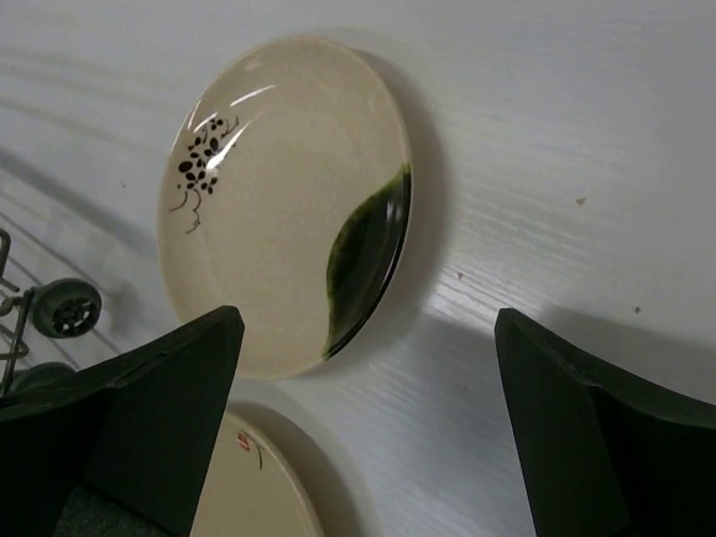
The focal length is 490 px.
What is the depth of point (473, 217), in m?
0.18
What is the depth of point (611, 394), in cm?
8.0
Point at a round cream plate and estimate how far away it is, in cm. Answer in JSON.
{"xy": [285, 192], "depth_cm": 22.8}
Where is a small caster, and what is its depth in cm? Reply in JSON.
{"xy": [66, 306], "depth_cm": 26.7}
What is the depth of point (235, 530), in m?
0.23
